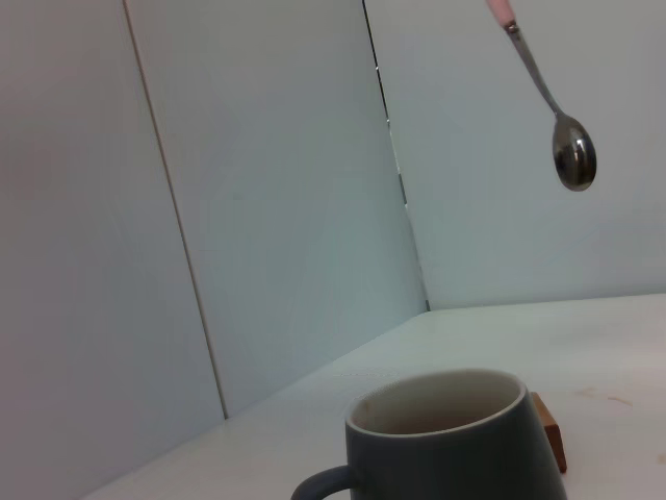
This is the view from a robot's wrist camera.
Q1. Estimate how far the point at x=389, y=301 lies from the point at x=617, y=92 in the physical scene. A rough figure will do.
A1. 0.38m

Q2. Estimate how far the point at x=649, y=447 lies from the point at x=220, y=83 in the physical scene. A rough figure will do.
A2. 0.53m

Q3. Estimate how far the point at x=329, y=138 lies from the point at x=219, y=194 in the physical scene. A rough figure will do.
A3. 0.21m

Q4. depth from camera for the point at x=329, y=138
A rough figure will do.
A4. 0.82m

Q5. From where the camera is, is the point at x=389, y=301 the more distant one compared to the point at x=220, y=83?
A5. Yes

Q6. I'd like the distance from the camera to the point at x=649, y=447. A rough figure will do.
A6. 0.38m

